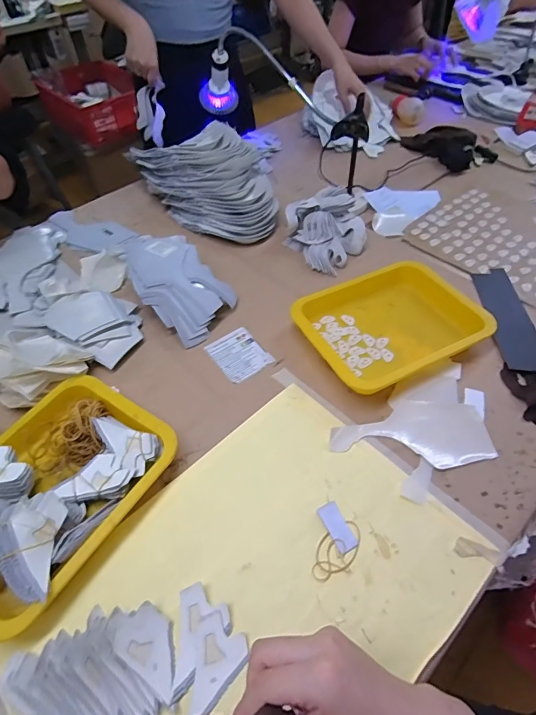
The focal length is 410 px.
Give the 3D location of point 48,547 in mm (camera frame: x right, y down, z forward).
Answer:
(-217, 187, 406)

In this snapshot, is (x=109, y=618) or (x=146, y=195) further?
(x=146, y=195)

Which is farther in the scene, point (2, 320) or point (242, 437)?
point (2, 320)

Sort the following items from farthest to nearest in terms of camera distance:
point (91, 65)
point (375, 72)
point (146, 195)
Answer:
point (91, 65) → point (375, 72) → point (146, 195)

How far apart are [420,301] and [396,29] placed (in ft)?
3.986

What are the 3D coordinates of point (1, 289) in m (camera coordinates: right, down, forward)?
(-0.440, -0.112, 0.682)

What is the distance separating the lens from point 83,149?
189.5 cm

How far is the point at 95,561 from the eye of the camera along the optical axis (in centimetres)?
43.4

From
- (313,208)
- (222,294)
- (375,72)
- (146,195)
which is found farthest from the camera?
(375,72)

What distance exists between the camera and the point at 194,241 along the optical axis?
784 mm

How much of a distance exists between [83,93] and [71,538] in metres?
2.304

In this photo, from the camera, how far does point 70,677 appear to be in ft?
1.146

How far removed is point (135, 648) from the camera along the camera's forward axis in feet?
1.226

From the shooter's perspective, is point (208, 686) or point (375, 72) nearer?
point (208, 686)

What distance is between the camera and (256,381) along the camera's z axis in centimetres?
58.4

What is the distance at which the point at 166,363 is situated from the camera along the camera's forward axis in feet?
1.977

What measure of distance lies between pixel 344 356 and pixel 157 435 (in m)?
0.280

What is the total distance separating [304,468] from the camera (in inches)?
19.77

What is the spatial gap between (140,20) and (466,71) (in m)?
0.996

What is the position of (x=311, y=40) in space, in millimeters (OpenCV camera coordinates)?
(103, -743, 965)

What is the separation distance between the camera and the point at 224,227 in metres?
0.778

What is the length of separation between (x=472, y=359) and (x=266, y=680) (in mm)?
489

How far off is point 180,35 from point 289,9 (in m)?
0.262
